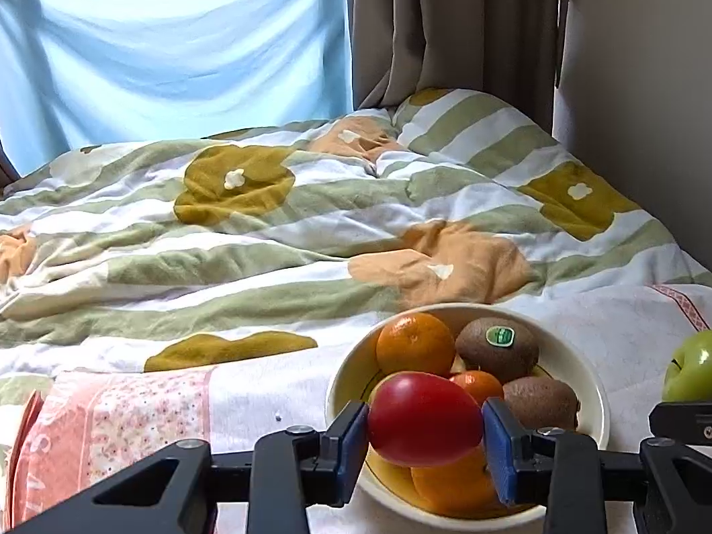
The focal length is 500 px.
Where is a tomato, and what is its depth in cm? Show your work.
Position in the image: (421, 418)
Opposite edges: (425, 373), (425, 466)
Apparent span = 466 - 373 = 93 px
Physical span: about 2.7 cm
Distance from the camera = focal length * physical span / apparent span = 500 * 2.7 / 93 = 14.5 cm
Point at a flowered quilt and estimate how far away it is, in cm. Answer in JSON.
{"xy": [272, 240], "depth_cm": 84.3}
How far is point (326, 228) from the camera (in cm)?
84.8
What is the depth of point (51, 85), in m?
1.087
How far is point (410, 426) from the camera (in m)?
0.137
